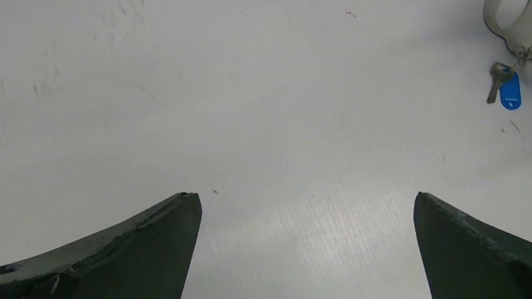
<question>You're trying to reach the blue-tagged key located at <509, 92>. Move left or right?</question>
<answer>right</answer>
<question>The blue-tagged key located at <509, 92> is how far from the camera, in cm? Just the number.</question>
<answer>40.1</answer>
